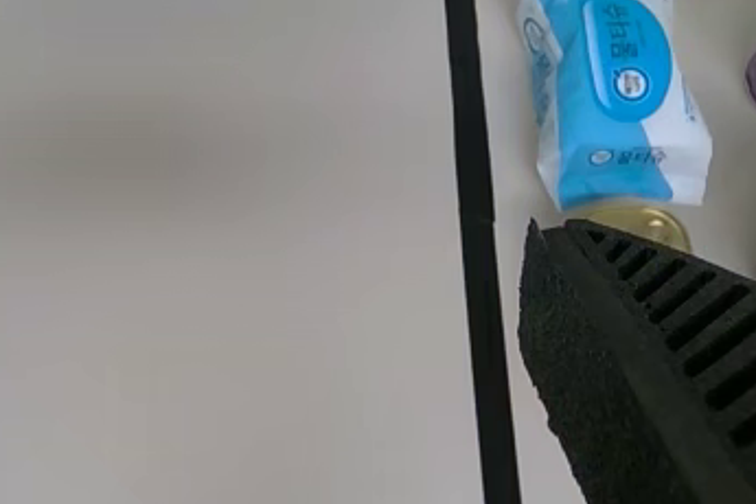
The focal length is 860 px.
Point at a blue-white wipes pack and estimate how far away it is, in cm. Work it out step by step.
Position in the image: (621, 121)
Edges: (532, 95), (680, 75)
Span in the image = √((680 - 532)² + (95 - 75)²) = 149 px
True span ≈ 7.7 cm
Distance from the camera = focal length · true span / span in the image = 860 · 7.7 / 149 = 44.4 cm
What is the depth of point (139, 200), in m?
0.48
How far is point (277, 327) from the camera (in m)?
0.45
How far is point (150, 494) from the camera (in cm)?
41.1
